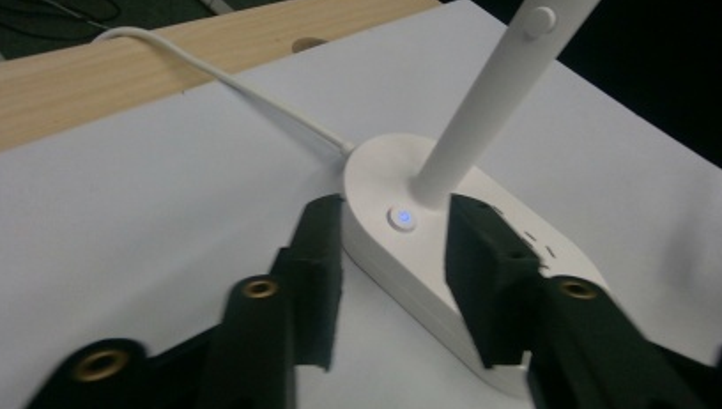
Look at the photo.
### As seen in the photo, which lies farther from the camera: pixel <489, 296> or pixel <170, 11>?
Pixel <170, 11>.

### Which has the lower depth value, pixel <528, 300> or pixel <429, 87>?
Pixel <528, 300>.

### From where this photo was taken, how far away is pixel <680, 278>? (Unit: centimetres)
~29.0cm.

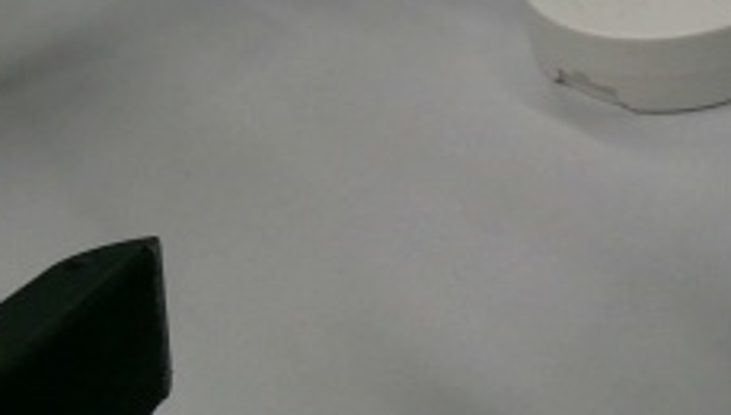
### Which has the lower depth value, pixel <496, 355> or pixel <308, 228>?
Pixel <496, 355>.

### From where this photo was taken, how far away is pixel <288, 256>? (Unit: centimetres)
~23.5cm.

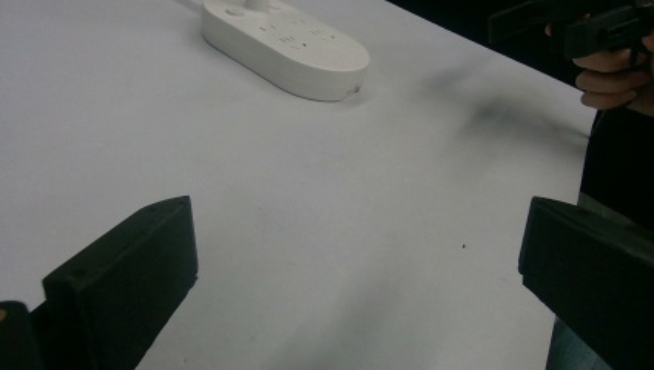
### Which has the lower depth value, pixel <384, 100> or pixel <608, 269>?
Pixel <608, 269>.

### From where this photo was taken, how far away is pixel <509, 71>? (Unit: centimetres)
~47.5cm.

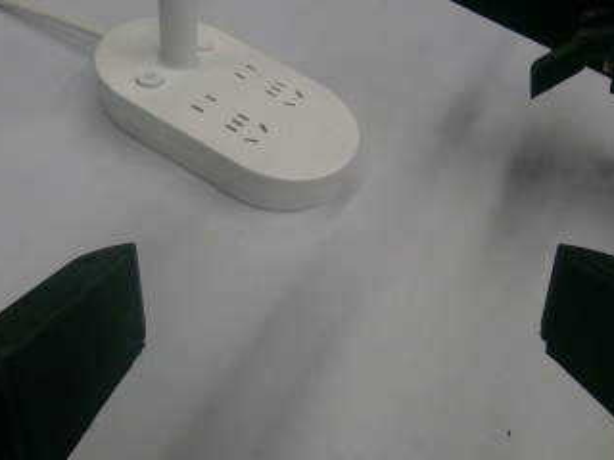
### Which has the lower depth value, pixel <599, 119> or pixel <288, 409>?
Pixel <288, 409>.

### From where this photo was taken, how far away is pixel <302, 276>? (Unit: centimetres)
~23.5cm.

